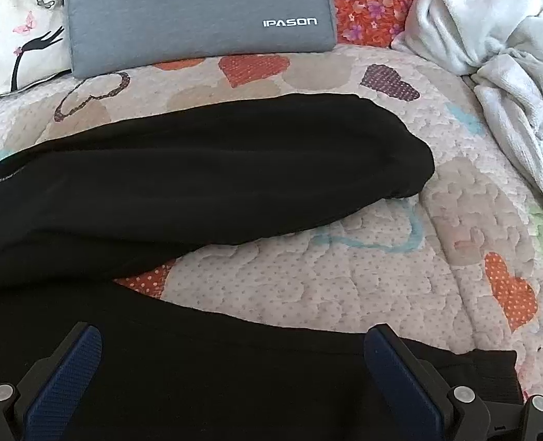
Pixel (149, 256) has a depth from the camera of 17 centimeters.
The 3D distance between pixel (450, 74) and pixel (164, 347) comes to 47 centimeters.
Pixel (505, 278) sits 18 centimeters from the camera.
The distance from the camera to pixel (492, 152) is 27 centimeters.
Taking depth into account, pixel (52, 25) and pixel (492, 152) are 59 centimeters apart.
